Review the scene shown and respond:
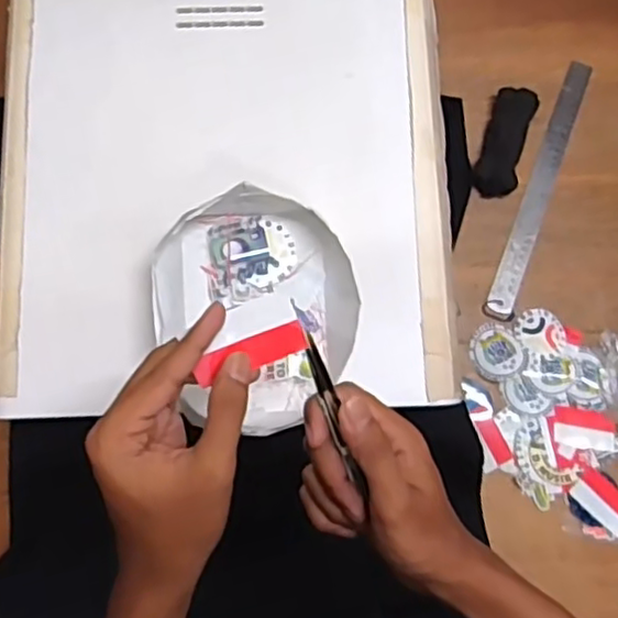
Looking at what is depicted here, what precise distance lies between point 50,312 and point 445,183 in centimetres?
37.4

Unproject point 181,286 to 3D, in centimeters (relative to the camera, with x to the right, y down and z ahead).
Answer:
(-10.8, -2.0, 58.9)

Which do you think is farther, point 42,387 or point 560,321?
point 560,321

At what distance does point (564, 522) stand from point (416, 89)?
0.47 m

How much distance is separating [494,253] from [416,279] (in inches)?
8.83

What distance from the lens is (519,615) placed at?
0.41 metres

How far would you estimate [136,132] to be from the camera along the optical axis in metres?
0.63

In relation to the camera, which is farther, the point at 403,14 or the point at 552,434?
the point at 552,434

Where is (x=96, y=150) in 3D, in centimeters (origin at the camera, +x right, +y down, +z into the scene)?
(-19.4, -14.5, 62.2)

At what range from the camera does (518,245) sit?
0.80 meters

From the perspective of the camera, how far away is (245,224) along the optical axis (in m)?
0.60

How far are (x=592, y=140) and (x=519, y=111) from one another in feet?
0.31

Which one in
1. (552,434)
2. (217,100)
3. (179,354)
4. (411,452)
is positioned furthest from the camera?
(552,434)

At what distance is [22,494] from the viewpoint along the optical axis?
0.67m

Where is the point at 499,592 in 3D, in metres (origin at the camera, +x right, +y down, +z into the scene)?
(0.109, 0.162, 0.411)

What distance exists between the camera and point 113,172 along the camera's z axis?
62.1cm

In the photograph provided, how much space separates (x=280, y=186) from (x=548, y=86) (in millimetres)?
406

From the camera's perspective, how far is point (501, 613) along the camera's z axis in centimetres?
41.1

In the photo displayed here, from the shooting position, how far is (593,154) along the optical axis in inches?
31.89

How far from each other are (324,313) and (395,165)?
151 millimetres

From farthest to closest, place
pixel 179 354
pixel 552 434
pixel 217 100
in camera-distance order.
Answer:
pixel 552 434 > pixel 217 100 > pixel 179 354

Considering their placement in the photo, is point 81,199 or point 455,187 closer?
point 81,199

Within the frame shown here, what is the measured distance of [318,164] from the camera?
630 mm
